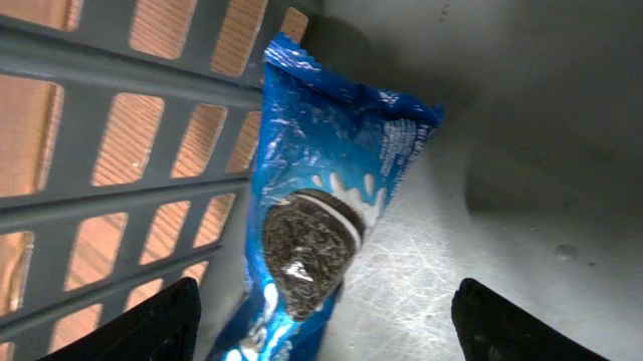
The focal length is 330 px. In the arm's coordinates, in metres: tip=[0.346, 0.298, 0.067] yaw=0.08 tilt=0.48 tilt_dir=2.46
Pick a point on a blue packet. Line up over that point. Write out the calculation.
Blue packet: at (347, 130)
Where the gripper would land: (334, 279)
Gap right in the image ≈ 0.004 m
Gap up in the image ≈ 0.048 m
Image right, in the arm's axes = (cos(yaw), sin(yaw)) = (cos(0.08), sin(0.08)) = (0.997, 0.080)
Image up, in the arm's axes = (-sin(yaw), cos(yaw)) = (-0.080, 0.997)
Move = gap right × image right + gap up × image up = 0.004 × (0.997, 0.080) + 0.048 × (-0.080, 0.997) = (0.000, 0.048) m
Target = tip + move = (0.346, 0.298) + (0.000, 0.048) = (0.346, 0.346) m
Length of the move = √(0.000² + 0.048²) = 0.048 m
Lined up before the move (within 0.02 m)? 0.048 ≥ 0.02, so no
